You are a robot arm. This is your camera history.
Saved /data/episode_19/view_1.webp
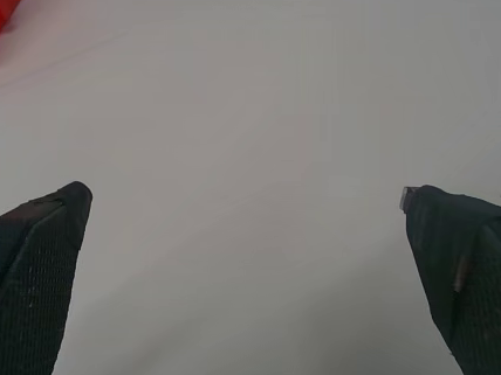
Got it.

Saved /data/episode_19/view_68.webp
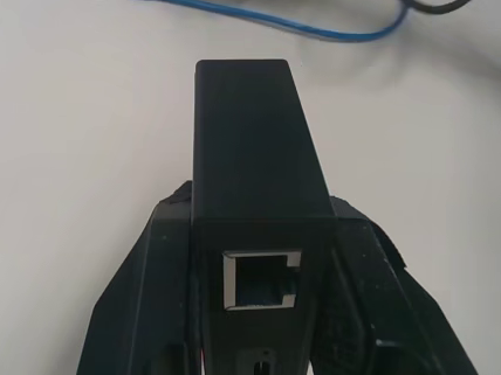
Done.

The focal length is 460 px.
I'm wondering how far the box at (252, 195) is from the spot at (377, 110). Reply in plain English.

It's about 237 millimeters.

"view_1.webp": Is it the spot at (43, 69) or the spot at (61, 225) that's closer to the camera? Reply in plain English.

The spot at (61, 225), by the look of it.

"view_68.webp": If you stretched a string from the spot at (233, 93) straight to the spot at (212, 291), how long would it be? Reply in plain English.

43 millimeters or so.

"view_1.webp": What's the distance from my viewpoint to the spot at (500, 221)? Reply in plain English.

That's 76 millimeters.

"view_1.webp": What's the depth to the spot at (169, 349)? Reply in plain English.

Its depth is about 108 millimeters.

